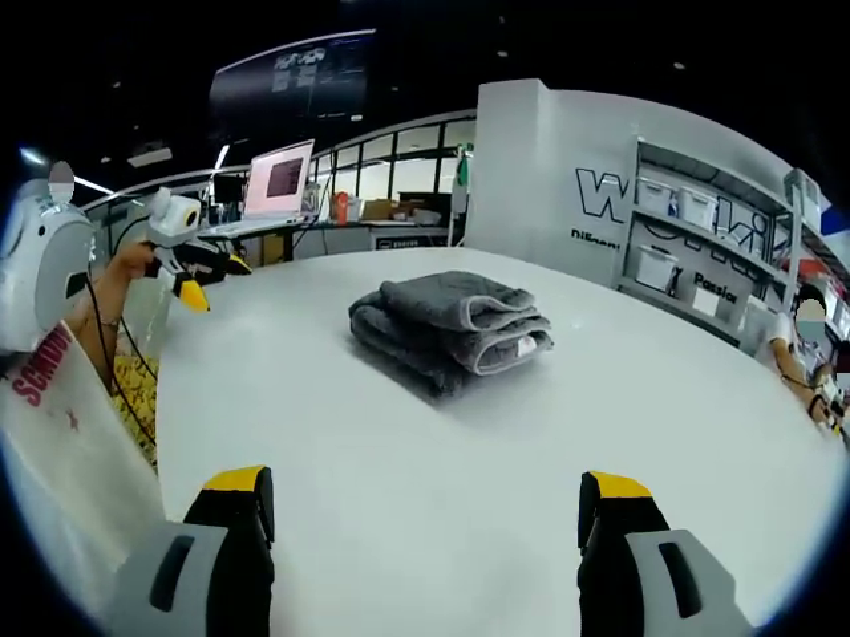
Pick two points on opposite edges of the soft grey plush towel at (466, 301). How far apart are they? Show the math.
True span ≈ 16.6 cm
Opposite edges: (384, 301), (533, 301)
Apparent span = 533 − 384 = 149 px
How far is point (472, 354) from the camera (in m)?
0.232
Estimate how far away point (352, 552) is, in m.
0.115
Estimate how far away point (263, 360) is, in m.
0.276
